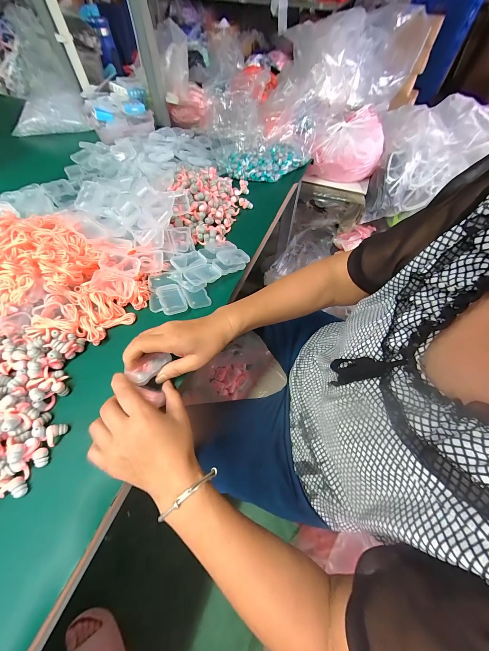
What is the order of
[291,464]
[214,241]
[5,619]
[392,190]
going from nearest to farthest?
1. [5,619]
2. [291,464]
3. [214,241]
4. [392,190]

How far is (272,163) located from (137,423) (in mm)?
613

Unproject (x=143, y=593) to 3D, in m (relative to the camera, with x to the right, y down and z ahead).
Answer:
(-0.359, 0.954, 0.863)

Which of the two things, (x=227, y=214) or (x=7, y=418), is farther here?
(x=227, y=214)

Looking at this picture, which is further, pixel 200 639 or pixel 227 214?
pixel 200 639

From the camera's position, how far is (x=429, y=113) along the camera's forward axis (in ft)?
2.169

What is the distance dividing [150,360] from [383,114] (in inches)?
42.44

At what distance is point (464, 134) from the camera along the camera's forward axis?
0.696m

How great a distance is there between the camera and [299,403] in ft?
1.221

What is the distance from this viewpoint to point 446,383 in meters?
0.176

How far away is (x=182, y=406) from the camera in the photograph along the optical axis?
289 mm

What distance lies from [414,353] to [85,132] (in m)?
1.006

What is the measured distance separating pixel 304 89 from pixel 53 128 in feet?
2.348

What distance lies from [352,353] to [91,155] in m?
0.752

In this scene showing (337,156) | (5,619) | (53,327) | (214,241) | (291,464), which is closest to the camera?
(5,619)

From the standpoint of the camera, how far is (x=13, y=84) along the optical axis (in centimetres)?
92.4

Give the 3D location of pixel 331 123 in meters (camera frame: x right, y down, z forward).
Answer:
(0.231, -0.536, 0.643)

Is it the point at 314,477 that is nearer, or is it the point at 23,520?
the point at 23,520

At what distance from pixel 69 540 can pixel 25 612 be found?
0.051 m

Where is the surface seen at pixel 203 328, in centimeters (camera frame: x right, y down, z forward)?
(-5.2, 0.4, 30.7)

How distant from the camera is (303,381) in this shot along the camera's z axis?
1.287 ft

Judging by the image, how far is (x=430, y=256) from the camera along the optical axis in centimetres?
23.1
